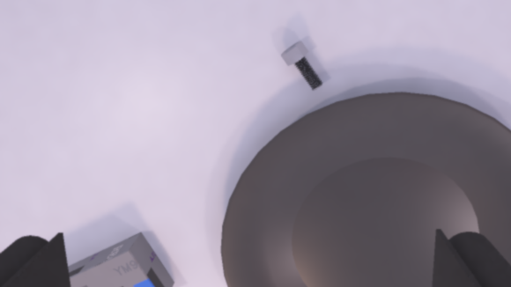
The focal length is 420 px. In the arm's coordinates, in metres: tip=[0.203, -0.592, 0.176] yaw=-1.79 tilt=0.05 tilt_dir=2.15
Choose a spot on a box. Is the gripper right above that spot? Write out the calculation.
Box: at (119, 282)
Spot straight below the gripper: (286, 85)
Offset right in the picture ~ -0.133 m
Offset up in the picture ~ -0.151 m
Picture right, in the arm's axes = (cos(yaw), sin(yaw)) = (cos(-1.79), sin(-1.79)) = (-0.217, -0.976)
Picture up, in the arm's axes = (-sin(yaw), cos(yaw)) = (0.976, -0.217)
Move = offset right * picture right + offset up * picture up = -0.133 * (-0.217, -0.976) + (-0.151) * (0.976, -0.217) = (-0.119, 0.163) m
Goal = tip + move = (0.203, -0.592) + (-0.119, 0.163) = (0.084, -0.429) m
Length of the move = sqrt((-0.119)**2 + 0.163**2) = 0.202 m
Lined up (within 0.02 m)? 0.202 >= 0.02, so no
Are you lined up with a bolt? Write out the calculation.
Bolt: at (301, 63)
Spot straight below the gripper: (286, 85)
Offset right in the picture ~ 0.012 m
Offset up in the picture ~ 0.017 m
Picture right, in the arm's axes = (cos(yaw), sin(yaw)) = (cos(-1.79), sin(-1.79)) = (-0.217, -0.976)
Picture up, in the arm's axes = (-sin(yaw), cos(yaw)) = (0.976, -0.217)
Move = offset right * picture right + offset up * picture up = 0.012 * (-0.217, -0.976) + 0.017 * (0.976, -0.217) = (0.014, -0.015) m
Goal = tip + move = (0.203, -0.592) + (0.014, -0.015) = (0.217, -0.607) m
Length of the move = sqrt(0.014**2 + (-0.015)**2) = 0.021 m
Lined up (within 0.02 m)? 0.021 >= 0.02, so no
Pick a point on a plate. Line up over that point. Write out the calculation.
Plate: at (381, 209)
Spot straight below the gripper: (286, 85)
Offset right in the picture ~ 0.073 m
Offset up in the picture ~ -0.099 m
Picture right, in the arm's axes = (cos(yaw), sin(yaw)) = (cos(-1.79), sin(-1.79)) = (-0.217, -0.976)
Picture up, in the arm's axes = (-sin(yaw), cos(yaw)) = (0.976, -0.217)
Move = offset right * picture right + offset up * picture up = 0.073 * (-0.217, -0.976) + (-0.099) * (0.976, -0.217) = (-0.112, -0.050) m
Goal = tip + move = (0.203, -0.592) + (-0.112, -0.050) = (0.091, -0.642) m
Length of the move = sqrt((-0.112)**2 + (-0.050)**2) = 0.123 m
Already lined up (within 0.02 m)? 0.123 >= 0.02, so no
